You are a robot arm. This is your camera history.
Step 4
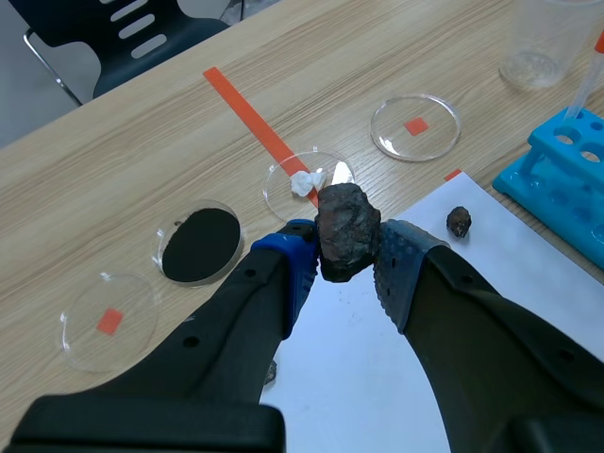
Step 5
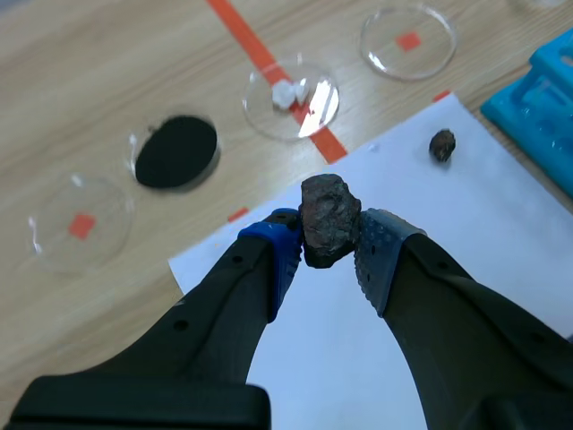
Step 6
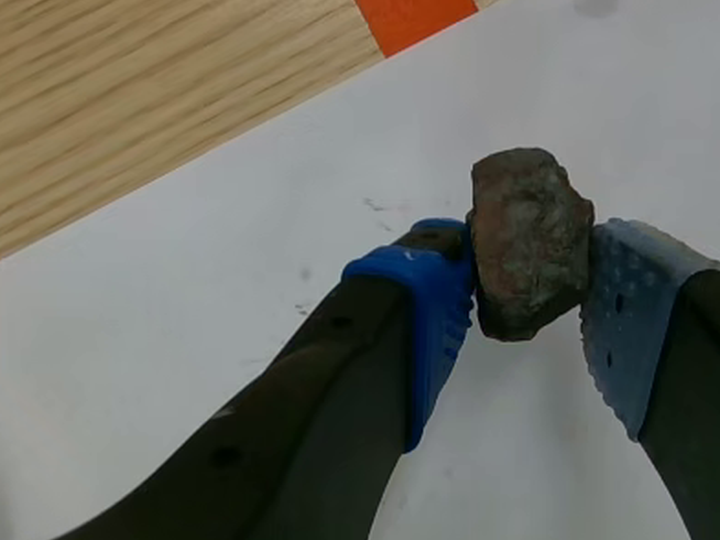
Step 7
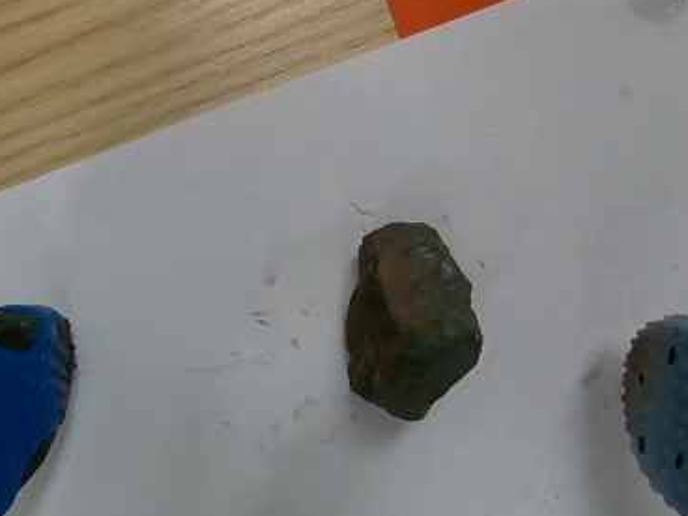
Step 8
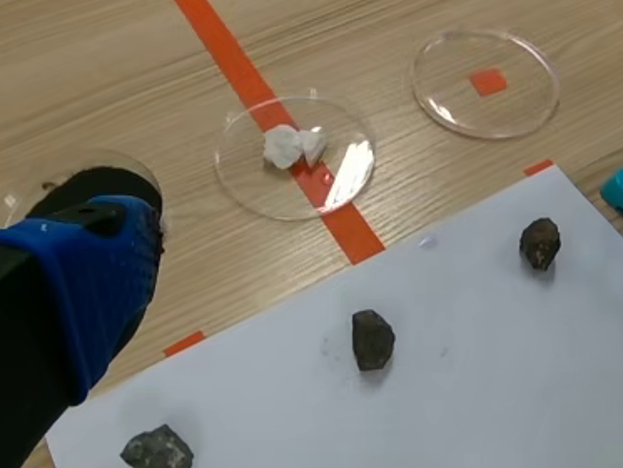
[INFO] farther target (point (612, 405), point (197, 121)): point (197, 121)
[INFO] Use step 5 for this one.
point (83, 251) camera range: 298mm
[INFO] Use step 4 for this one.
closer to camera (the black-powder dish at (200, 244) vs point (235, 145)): the black-powder dish at (200, 244)
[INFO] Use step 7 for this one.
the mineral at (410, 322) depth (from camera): 103mm
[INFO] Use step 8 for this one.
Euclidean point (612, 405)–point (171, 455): 193mm
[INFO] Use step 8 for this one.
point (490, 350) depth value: 305mm
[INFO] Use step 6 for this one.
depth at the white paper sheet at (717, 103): 131mm
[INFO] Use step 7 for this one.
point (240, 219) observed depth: 116mm
